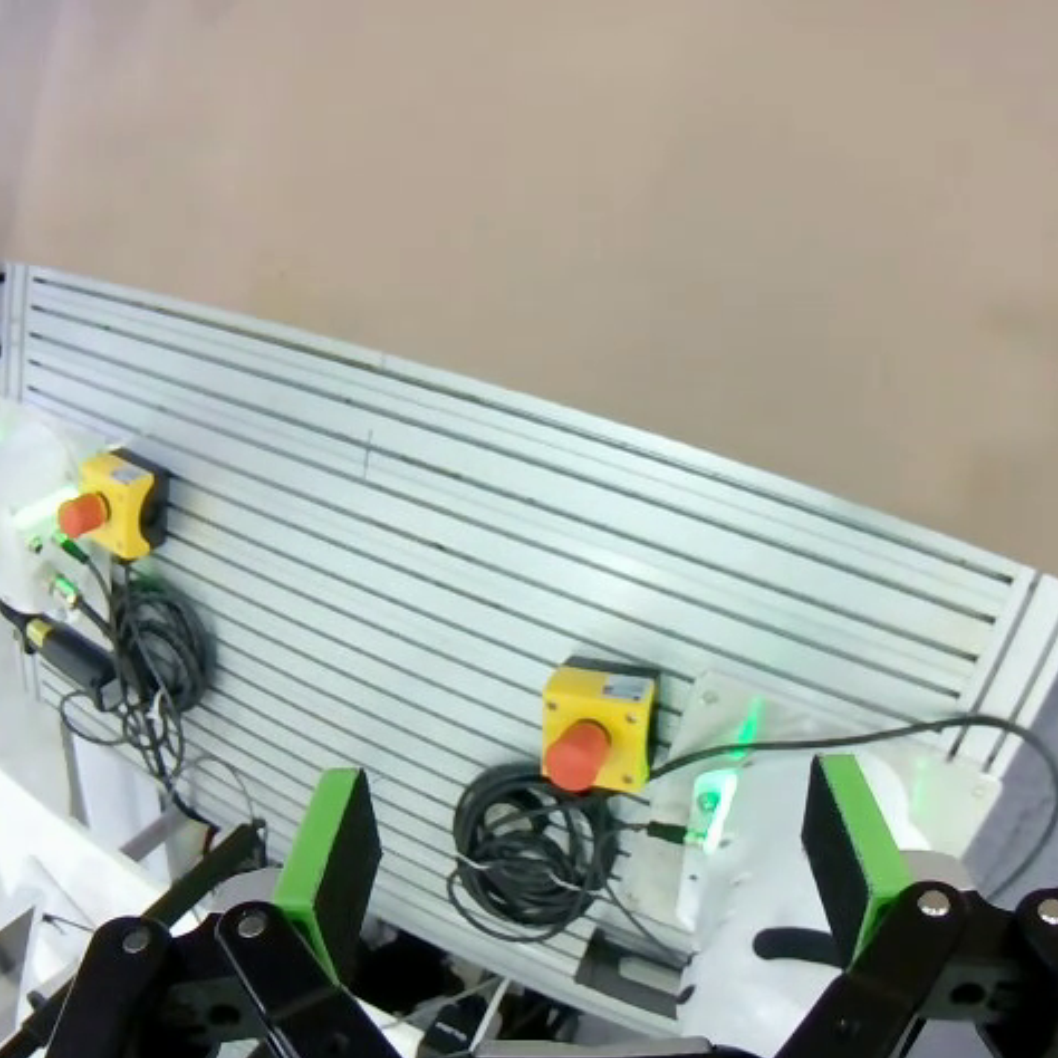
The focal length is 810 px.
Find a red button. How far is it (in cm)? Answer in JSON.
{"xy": [574, 757], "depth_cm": 52.0}
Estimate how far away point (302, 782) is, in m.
0.763
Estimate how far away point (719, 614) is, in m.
0.559
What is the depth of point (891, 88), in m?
0.303
